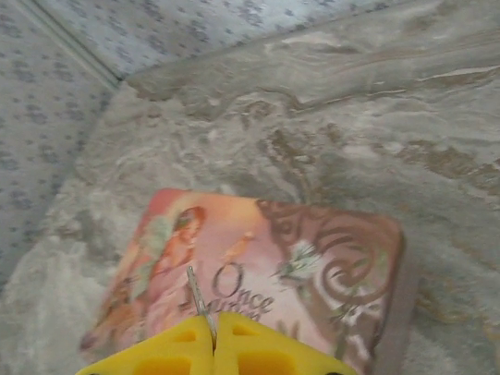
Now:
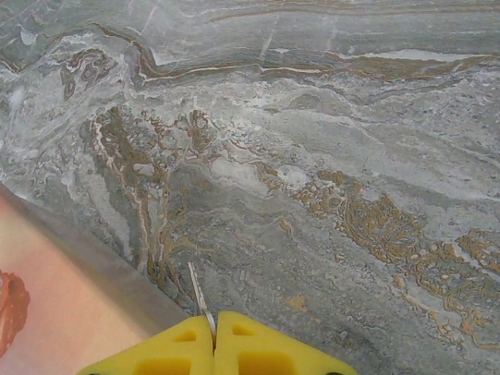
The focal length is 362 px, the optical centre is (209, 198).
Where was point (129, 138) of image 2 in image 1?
[290, 144]
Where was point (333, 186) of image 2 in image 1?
[418, 147]
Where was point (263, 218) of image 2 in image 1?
[378, 170]
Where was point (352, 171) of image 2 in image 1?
[429, 138]
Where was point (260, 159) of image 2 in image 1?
[372, 141]
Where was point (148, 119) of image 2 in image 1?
[300, 132]
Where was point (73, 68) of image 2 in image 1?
[247, 113]
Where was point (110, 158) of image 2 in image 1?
[279, 156]
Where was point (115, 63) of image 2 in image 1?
[275, 106]
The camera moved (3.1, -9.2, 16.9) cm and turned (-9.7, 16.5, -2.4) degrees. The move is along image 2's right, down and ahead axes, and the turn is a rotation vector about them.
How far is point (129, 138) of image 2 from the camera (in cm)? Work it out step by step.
Match in image 1: (290, 144)
Lens distortion: small
With the camera's turn undone = (290, 144) rotated by (9.7, -16.5, 2.4) degrees = (189, 82)
Disparity in x = 189 − 129 = 60 px
Pixels from centre = 189 − 209 = -20 px
Depth = (focal length × move right − pixels from centre × move ahead) ÷ disparity = (362 × 3.1 − (-20) × 16.9) ÷ 60 = (1122.2 − (-338)) ÷ 60 = 1460.2 ÷ 60 = 24.3 cm
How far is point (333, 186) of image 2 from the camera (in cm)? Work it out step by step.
Match in image 1: (418, 147)
Lens distortion: small
With the camera's turn undone = (418, 147) rotated by (9.7, -16.5, 2.4) degrees = (303, 98)
Disparity in y = 98 − 186 = -88 px
Pixels from centre = 98 − 198 = -100 px
Depth = (focal length × move down − pixels from centre × move ahead) ÷ disparity = (362 × (-9.2) − (-100) × 16.9) ÷ (-88) = (-3330.4 − (-1690)) ÷ (-88) = -1640.4 ÷ (-88) = 18.6 cm
